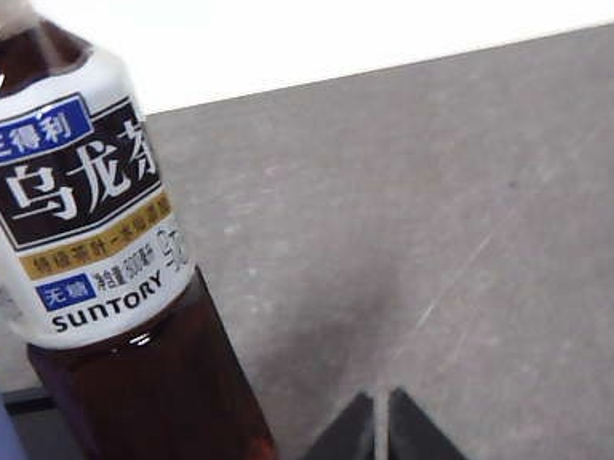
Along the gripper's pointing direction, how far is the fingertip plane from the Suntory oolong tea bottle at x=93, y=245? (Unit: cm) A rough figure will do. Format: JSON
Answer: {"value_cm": 8}
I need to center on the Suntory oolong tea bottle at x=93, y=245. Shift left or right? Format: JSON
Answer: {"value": "left"}
